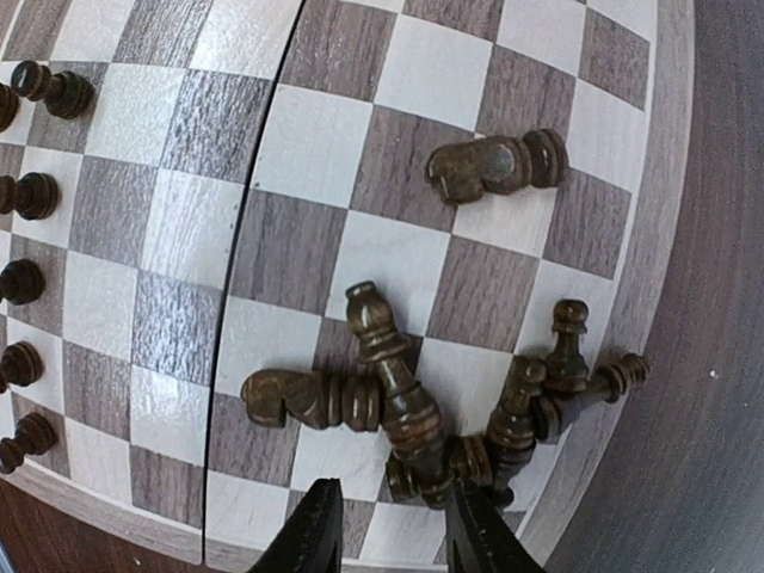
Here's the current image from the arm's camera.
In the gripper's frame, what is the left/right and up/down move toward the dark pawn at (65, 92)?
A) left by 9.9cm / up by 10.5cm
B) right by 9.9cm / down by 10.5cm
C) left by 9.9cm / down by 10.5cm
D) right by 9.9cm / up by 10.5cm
A)
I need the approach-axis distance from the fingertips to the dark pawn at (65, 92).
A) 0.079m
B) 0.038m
B)
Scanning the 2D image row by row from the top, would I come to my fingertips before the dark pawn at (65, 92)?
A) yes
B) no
B)
